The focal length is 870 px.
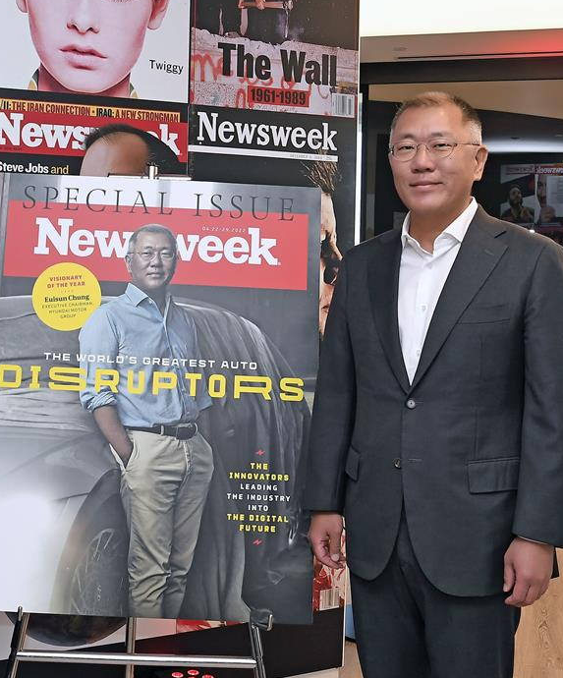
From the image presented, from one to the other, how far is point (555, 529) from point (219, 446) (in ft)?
2.51

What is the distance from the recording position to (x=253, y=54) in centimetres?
257

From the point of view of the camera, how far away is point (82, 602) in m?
2.02

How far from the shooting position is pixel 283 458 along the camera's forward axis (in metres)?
2.05

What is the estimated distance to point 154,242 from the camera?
2.05m

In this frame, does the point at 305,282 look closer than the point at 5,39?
Yes

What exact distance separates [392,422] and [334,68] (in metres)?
1.26

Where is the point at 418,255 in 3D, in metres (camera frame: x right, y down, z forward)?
(0.30, -0.18, 1.93)

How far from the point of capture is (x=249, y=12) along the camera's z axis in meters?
2.55

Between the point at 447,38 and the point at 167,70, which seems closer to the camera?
the point at 167,70

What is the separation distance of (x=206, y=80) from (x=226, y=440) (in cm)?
114

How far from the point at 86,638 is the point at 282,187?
1.51 metres

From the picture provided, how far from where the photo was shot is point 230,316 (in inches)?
80.9

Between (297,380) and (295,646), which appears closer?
(297,380)

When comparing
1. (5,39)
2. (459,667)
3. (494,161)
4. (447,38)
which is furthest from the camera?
(494,161)

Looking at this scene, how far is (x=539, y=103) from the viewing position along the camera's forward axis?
566 cm

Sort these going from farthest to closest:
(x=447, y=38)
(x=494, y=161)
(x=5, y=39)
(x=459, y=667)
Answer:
(x=494, y=161), (x=447, y=38), (x=5, y=39), (x=459, y=667)

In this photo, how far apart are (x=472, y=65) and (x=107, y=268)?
3756 mm

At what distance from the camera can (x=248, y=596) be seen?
203 centimetres

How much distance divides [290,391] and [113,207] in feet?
1.97

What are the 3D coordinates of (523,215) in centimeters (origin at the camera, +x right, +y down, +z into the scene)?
(172, -88, 619)

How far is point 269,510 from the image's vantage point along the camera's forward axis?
80.3 inches

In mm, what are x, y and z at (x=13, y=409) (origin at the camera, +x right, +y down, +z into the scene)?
(-628, 165, 2046)
